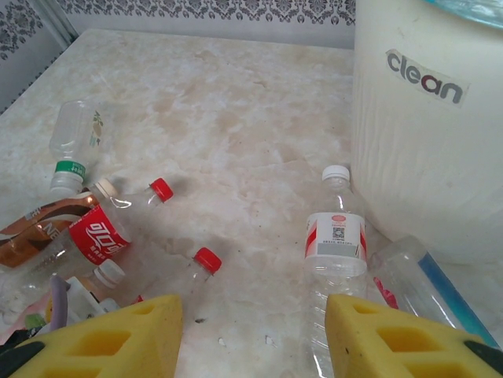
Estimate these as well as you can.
Q1. Advance the TCP 14 centimetres along its approach direction: would it remain short of the white-capped bottle at (335, 236)? (yes/no)
A1. Yes.

Q2. In the hand cam, gripper up or down to aim squarely at the bin at (424, 142)?
A2. Up.

Q3. Would moving the gripper 20 centimetres in its pointing direction leave it still before the bin at (424, 142)? (yes/no)
A3. No.

Q4. sideways offset the bin at (424, 142) vs gripper
A4. 11.3 centimetres to the right.

Q5. Where's the white-capped bottle at (335, 236) relative to the claw, left or right?
A5. Right.

